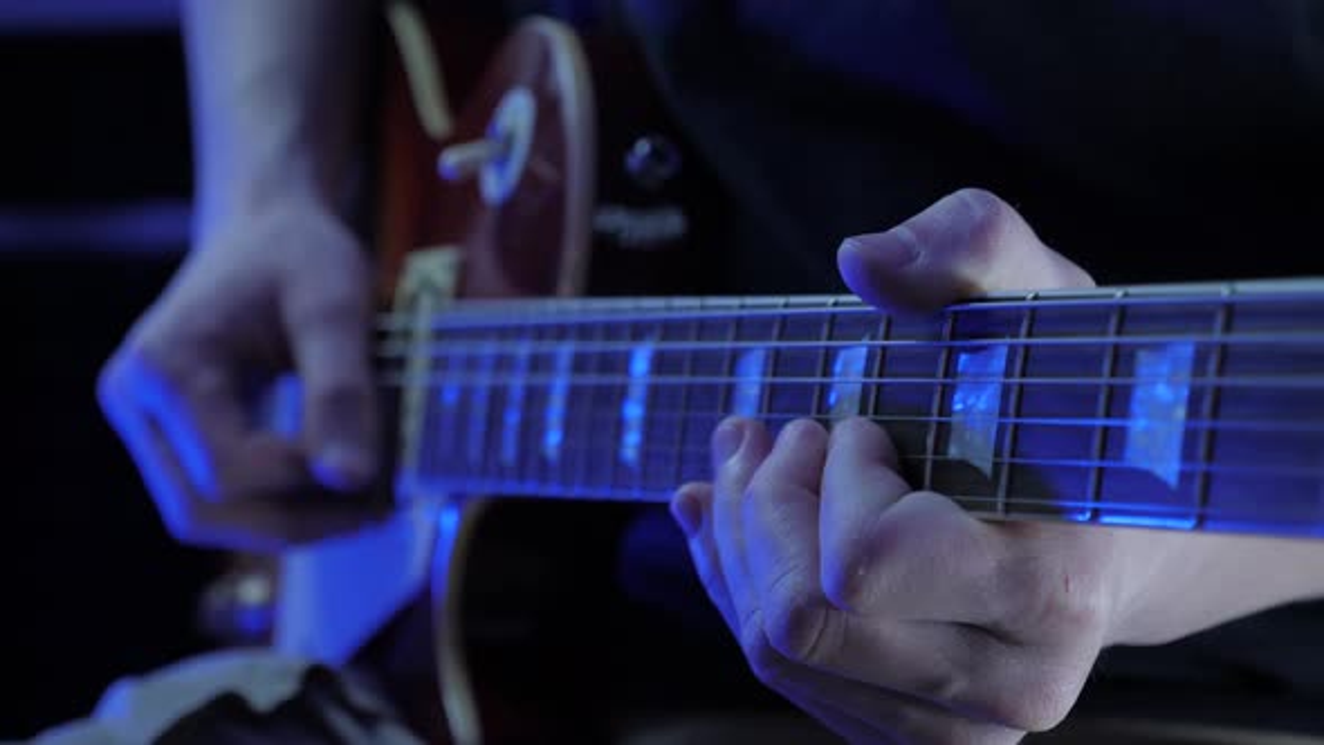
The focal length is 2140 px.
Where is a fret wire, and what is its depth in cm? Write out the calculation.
Pixel: (1212, 400)
Opposite edges: (1199, 506), (1228, 292)
Size in the image = √((1228 − 1199)² + (506 − 292)²) = 216 px
Real size ≈ 4.8 cm
Depth = focal length × real size ÷ size in the image = 2140 × 4.8 ÷ 216 = 47.6 cm
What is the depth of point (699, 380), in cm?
62.4
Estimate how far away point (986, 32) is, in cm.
58.3
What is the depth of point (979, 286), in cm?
52.7
